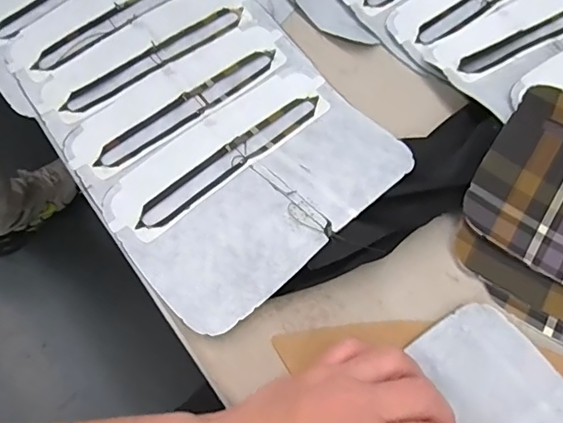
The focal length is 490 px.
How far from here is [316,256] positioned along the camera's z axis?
0.302 m

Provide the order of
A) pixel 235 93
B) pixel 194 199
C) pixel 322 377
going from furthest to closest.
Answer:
pixel 235 93 → pixel 194 199 → pixel 322 377

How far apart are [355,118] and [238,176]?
102 millimetres

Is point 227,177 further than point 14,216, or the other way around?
point 14,216

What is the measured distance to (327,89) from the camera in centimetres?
38.0

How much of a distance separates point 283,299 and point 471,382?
0.120 meters

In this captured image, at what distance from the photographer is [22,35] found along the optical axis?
1.237 ft

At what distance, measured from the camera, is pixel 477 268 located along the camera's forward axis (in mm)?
328

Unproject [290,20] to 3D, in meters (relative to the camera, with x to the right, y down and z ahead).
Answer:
(0.008, -0.160, 0.405)

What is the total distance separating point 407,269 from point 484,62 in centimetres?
17.9

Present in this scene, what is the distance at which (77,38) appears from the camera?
379 mm

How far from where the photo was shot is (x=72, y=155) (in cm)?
33.7

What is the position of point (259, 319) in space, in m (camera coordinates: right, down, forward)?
(-0.014, 0.067, 0.306)

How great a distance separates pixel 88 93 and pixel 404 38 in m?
0.257

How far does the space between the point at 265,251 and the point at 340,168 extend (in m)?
0.082

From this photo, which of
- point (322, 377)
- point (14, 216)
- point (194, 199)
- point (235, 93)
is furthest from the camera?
point (14, 216)

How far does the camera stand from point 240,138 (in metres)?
0.353

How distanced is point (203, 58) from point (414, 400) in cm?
28.3

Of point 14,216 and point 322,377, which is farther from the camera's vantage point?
point 14,216

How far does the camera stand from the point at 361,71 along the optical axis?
1.288 feet

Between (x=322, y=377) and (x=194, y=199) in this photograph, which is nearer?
(x=322, y=377)

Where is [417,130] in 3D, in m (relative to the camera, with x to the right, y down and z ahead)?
(0.100, -0.060, 0.367)

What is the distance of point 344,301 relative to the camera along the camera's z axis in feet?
1.041
